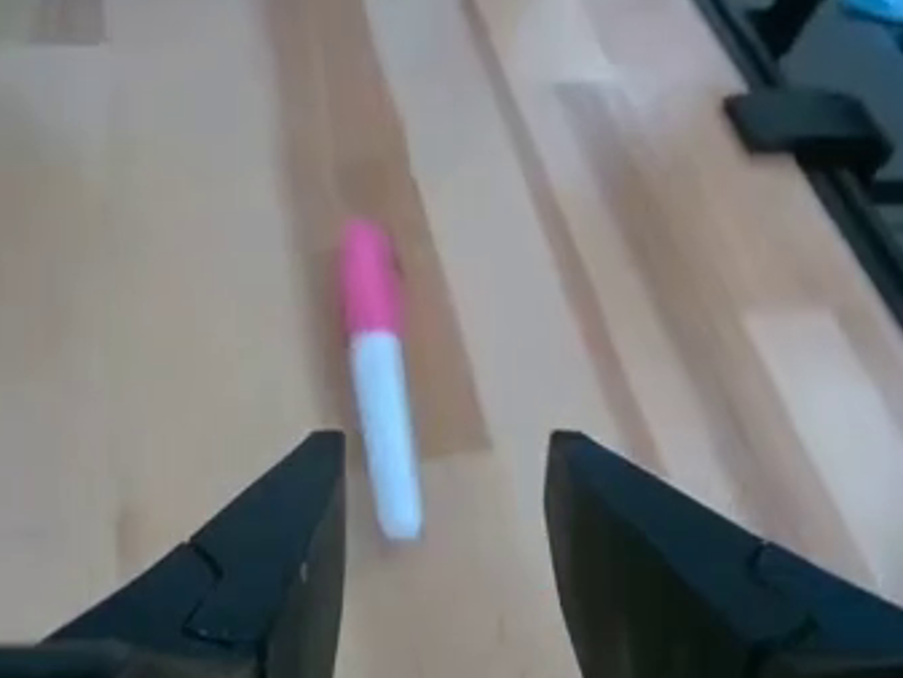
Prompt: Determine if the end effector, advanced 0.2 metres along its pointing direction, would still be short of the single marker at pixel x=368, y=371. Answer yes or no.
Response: No

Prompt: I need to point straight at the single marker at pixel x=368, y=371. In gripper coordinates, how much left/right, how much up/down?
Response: Left by 0.012 metres, down by 0.025 metres

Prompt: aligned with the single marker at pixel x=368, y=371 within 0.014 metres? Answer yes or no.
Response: No

